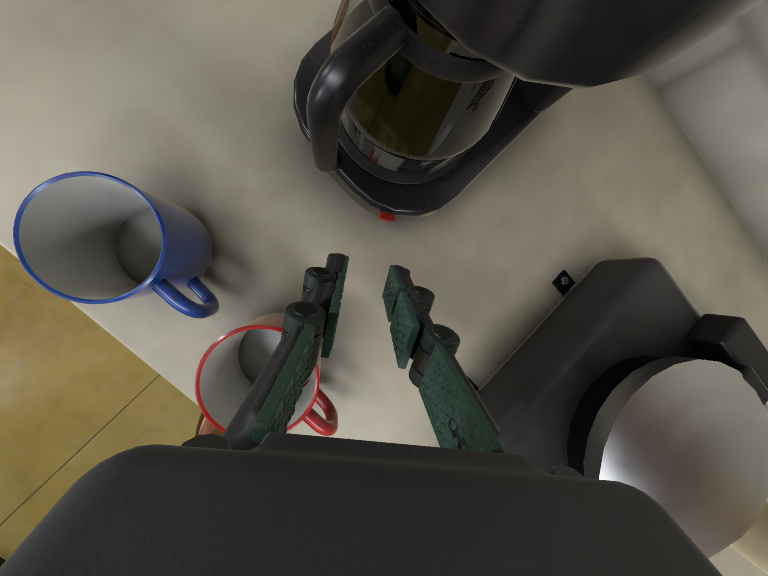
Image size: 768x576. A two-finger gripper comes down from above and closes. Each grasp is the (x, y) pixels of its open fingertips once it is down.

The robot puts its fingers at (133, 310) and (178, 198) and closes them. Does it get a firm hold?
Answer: Yes

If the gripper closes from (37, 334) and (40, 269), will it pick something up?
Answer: No

